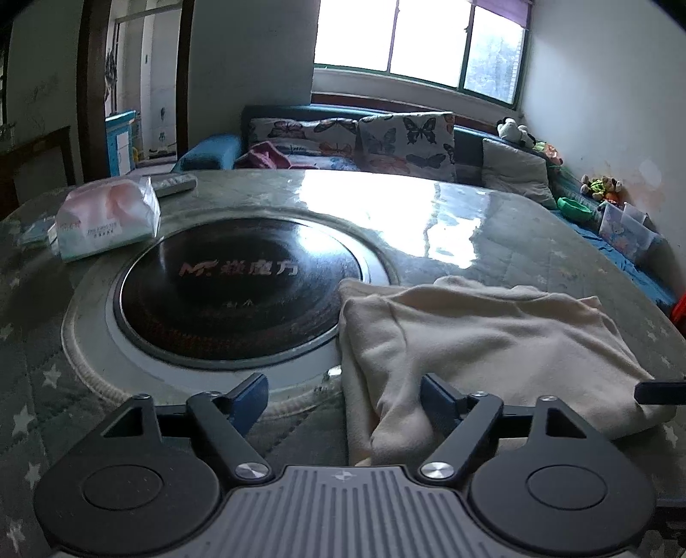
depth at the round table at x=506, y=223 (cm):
46
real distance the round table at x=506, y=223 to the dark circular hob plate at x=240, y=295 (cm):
43
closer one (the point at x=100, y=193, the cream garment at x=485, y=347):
cream garment at x=485, y=347
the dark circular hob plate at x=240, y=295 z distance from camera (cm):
25
